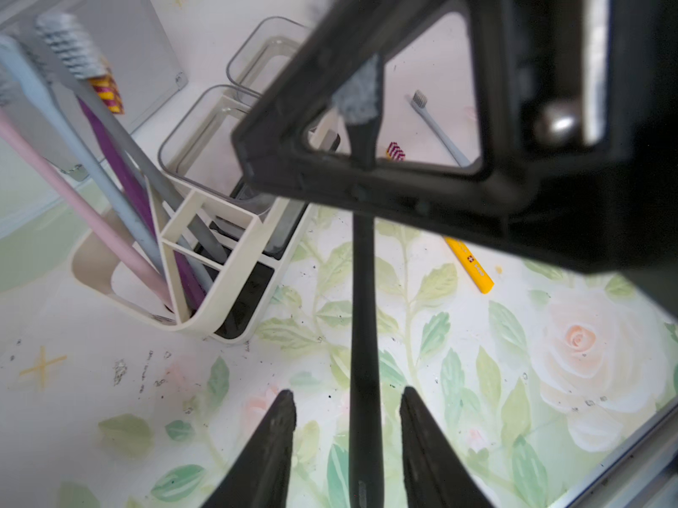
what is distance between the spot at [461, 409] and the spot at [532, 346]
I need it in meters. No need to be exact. 0.09 meters
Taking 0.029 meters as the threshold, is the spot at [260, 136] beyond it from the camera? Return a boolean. true
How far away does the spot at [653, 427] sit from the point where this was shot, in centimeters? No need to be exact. 25 centimeters
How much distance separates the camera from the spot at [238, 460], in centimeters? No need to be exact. 7 centimeters
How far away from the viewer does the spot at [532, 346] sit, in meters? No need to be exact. 0.27 meters
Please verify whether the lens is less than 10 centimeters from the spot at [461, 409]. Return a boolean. false
